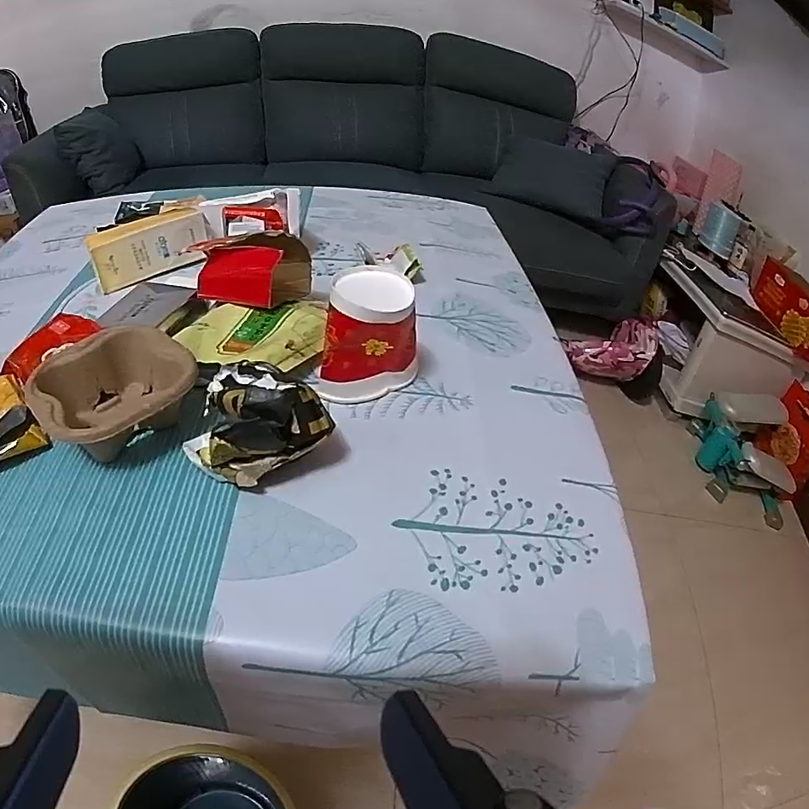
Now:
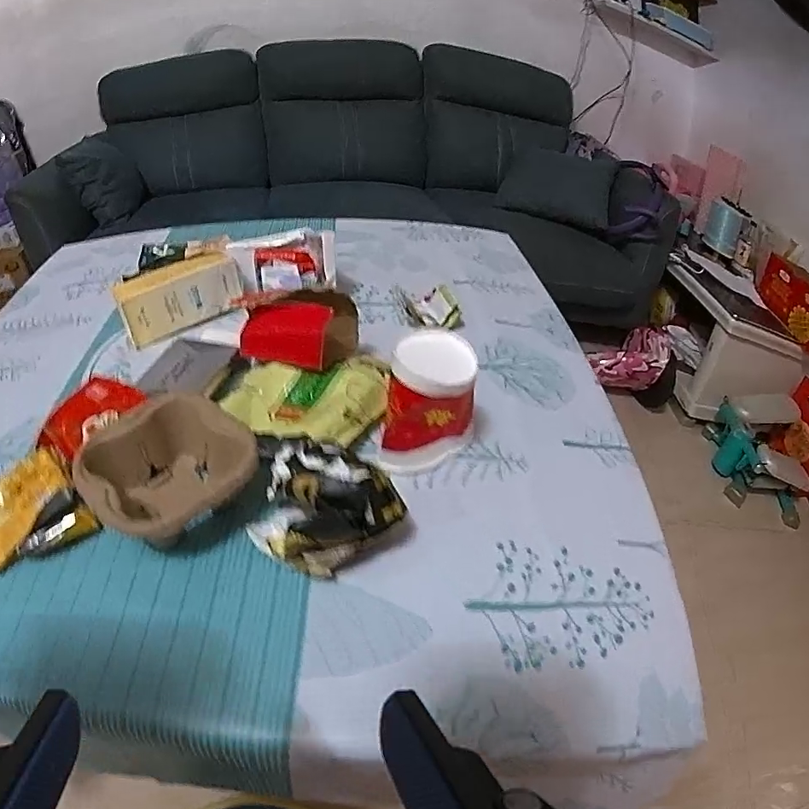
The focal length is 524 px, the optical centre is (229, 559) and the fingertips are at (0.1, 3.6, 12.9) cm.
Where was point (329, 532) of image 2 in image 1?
[254, 441]
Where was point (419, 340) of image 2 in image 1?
[360, 275]
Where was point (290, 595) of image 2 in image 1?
[217, 503]
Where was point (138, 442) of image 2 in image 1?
[89, 368]
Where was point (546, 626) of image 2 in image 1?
[478, 550]
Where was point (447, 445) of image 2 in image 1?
[388, 380]
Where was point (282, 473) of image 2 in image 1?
[216, 389]
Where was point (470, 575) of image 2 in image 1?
[400, 496]
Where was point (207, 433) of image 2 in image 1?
[152, 359]
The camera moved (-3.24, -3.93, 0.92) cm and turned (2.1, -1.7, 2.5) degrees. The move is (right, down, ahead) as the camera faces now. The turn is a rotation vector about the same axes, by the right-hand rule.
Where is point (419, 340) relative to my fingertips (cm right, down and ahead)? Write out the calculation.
Match in image 1: (360, 275)
Lens distortion: too large to triangulate
Estimated depth ≈ 28.3 cm
Right of the camera ≈ 11.5 cm
Down from the camera ≈ -13.3 cm
From the fingertips = (right, down, depth) - fingertips = (11.5, -13.3, 28.3) - (0.1, 3.6, 12.9) = (11.4, -16.9, 15.4) cm
Would closing now pinch that exact spot? no
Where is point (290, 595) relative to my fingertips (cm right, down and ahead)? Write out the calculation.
Match in image 1: (217, 503)
Lens distortion: small
Without the rotation = (217, 503) rotated by (-2.1, 1.7, -2.5) degrees = (231, 523)
Disparity in y = 523 - 595 = -72 px
Pixels from centre = 523 - 559 = -36 px
Depth = (focal length × move down - pixels from centre × move ahead) / disparity = (524 × (-3.93) - (-36) × 0.92) / (-72) = (-2059.32 - (-33.12)) / (-72) = -2026.2 / (-72) = 28.1 cm
Right of the camera = (x - centre x) × depth / focal length = (290 - 229) × 28.1 / 524 = 3.3 cm
Down from the camera = (y - centre y) × depth / focal length = (595 - 559) × 28.1 / 524 = 1.9 cm
From the fingertips = (right, down, depth) - fingertips = (3.3, 1.9, 28.1) - (0.1, 3.6, 12.9) = (3.2, -1.7, 15.2) cm
Would closing now pinch that exact spot? no
